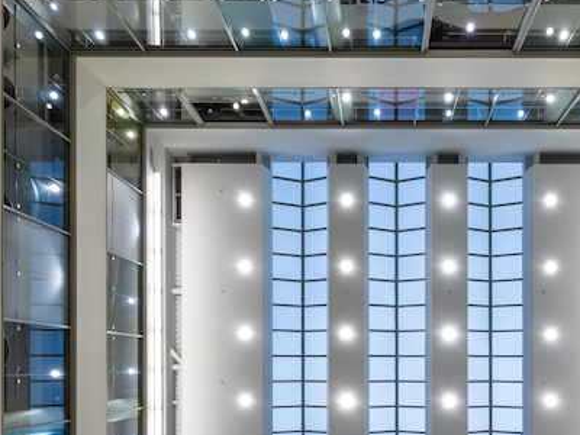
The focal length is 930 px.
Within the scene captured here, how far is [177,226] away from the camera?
23339 mm

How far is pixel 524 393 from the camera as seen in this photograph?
895 inches

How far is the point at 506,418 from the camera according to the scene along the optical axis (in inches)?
937

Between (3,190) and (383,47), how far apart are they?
6422 mm

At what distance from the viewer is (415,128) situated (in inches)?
807

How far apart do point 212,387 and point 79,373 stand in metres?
7.66

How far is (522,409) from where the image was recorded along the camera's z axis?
23127 mm

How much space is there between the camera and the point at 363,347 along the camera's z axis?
76.8 feet

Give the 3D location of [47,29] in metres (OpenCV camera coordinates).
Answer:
(-3.79, -2.96, 15.18)

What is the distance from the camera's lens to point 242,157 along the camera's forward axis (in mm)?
23562

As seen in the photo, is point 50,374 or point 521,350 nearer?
point 50,374

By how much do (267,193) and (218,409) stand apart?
5430 mm

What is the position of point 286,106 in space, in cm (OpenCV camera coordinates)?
(-4, -232, 1962)

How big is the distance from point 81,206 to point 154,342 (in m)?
4.87

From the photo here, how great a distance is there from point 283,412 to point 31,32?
1314 centimetres

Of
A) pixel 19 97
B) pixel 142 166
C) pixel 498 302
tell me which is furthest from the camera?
pixel 498 302

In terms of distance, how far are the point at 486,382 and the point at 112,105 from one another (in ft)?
40.0

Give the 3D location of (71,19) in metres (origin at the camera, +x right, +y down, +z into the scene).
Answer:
(-3.37, -3.10, 15.02)

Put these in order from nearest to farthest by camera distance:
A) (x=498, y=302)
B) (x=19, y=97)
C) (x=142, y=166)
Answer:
(x=19, y=97)
(x=142, y=166)
(x=498, y=302)

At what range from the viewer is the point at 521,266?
77.4 feet

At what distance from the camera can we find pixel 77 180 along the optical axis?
16168mm

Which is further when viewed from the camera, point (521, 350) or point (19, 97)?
point (521, 350)

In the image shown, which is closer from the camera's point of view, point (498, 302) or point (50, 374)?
point (50, 374)
